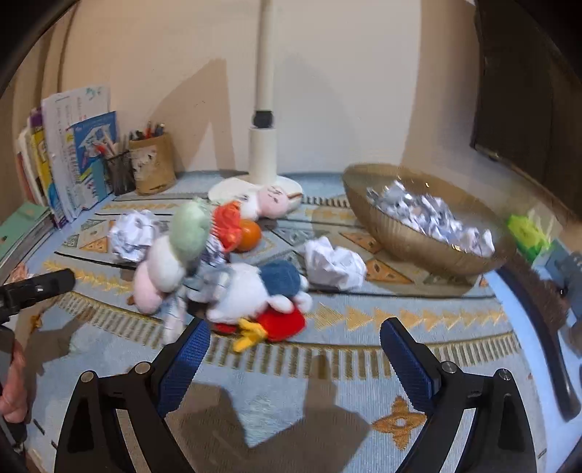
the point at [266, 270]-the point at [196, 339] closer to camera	the point at [196, 339]
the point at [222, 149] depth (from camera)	42.2 centimetres
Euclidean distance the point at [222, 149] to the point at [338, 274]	37.3 centimetres
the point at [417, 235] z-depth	19.5 centimetres
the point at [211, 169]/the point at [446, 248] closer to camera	the point at [446, 248]
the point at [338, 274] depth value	20.2 centimetres
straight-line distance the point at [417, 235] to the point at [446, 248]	3.4 centimetres
